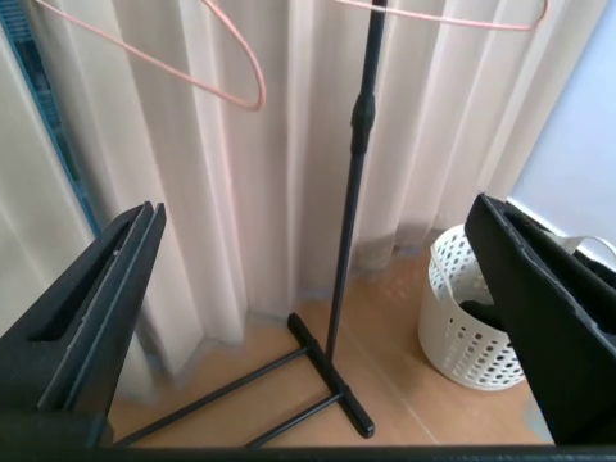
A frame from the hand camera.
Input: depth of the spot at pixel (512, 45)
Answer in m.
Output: Roughly 1.075 meters from the viewpoint.
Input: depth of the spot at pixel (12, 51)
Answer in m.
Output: Roughly 0.505 meters from the viewpoint.
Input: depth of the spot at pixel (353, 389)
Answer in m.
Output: Roughly 1.174 meters from the viewpoint.
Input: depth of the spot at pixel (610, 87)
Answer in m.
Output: Roughly 1.230 meters from the viewpoint.
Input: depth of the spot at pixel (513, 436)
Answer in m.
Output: Roughly 1.108 meters from the viewpoint.
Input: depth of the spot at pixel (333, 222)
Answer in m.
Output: Roughly 1.167 meters from the viewpoint.
